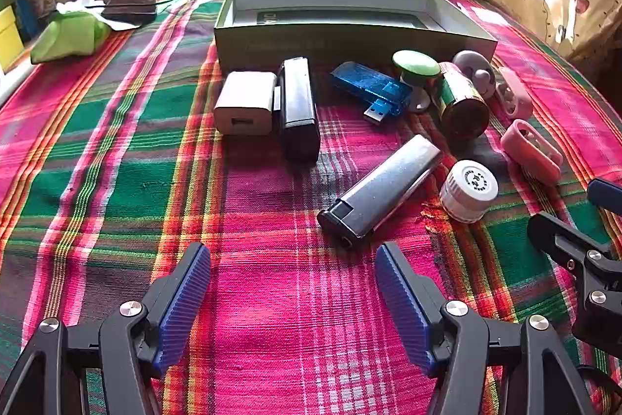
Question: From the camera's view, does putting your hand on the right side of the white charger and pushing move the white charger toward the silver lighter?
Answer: no

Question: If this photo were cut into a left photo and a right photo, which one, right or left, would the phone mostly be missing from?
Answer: right

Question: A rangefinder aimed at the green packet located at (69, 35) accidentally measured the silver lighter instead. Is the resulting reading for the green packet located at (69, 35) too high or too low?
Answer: too low

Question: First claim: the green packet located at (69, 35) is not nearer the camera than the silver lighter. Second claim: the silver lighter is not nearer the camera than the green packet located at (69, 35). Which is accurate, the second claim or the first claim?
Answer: the first claim

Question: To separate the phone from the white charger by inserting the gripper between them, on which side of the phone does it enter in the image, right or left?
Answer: right

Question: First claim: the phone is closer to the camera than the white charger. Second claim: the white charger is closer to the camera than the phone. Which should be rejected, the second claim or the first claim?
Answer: the first claim

